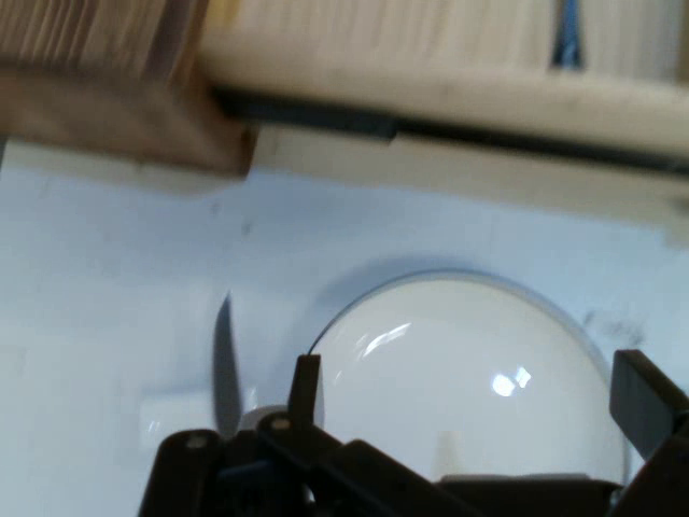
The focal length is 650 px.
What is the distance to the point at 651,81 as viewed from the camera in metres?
0.40

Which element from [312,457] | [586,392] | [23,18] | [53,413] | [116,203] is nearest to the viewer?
[312,457]

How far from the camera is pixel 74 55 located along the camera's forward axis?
0.33 m

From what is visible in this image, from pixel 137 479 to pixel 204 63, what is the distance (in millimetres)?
245

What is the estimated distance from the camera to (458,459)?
375mm

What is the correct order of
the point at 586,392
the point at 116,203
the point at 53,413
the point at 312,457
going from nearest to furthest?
the point at 312,457
the point at 586,392
the point at 53,413
the point at 116,203

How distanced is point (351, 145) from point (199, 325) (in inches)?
6.08

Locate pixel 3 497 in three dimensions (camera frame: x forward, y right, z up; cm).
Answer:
(39.7, -20.7, -14.5)

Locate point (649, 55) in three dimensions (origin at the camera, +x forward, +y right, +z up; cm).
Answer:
(40.7, 18.8, 12.5)

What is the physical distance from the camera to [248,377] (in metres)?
0.40

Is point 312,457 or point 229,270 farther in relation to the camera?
point 229,270

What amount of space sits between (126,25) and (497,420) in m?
0.29

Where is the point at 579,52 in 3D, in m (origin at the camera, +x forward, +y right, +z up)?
(0.410, 0.146, 0.128)

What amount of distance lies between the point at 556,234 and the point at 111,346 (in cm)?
28.8

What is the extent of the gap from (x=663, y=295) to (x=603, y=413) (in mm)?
79

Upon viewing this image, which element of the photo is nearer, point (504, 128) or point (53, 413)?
point (504, 128)

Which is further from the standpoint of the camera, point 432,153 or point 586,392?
point 432,153

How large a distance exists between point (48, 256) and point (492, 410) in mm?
302

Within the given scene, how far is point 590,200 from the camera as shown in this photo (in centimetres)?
40.8

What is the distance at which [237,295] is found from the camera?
416 millimetres

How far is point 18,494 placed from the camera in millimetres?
396

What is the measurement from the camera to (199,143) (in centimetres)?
38.9

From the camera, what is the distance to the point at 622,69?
40.6 centimetres
